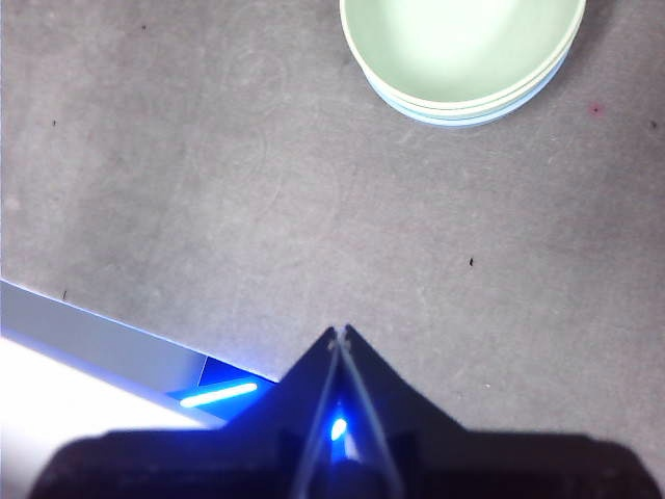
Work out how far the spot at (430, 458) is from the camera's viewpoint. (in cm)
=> 5.4 cm.
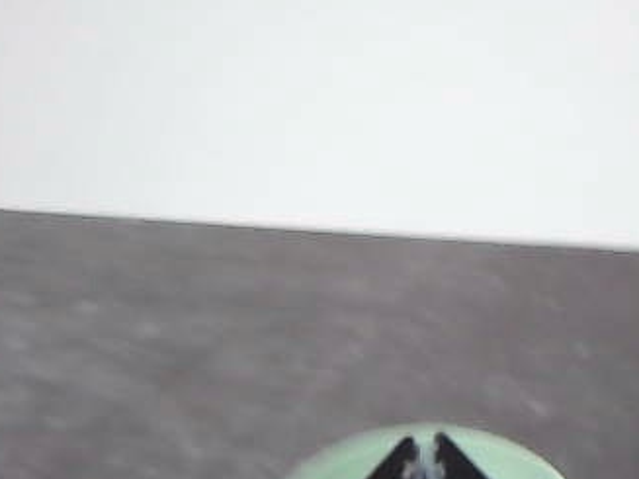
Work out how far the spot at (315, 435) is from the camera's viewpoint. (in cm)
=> 56.8 cm.
